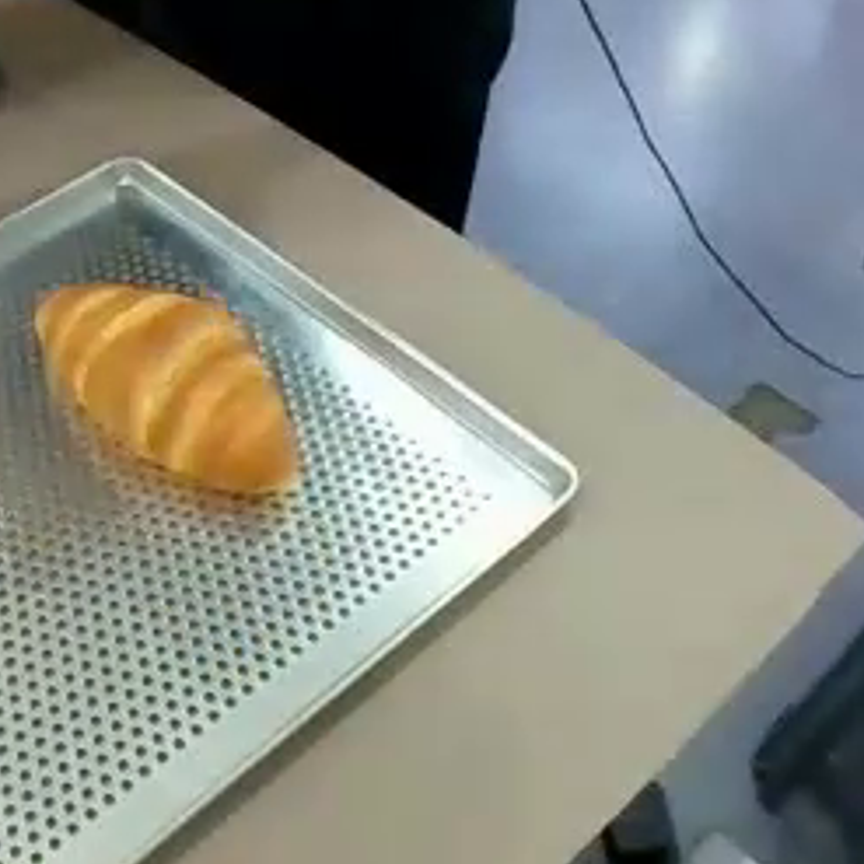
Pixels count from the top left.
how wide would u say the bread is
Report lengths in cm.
Somewhere near 6.9 cm.
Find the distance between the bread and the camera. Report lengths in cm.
48.9 cm from the camera.
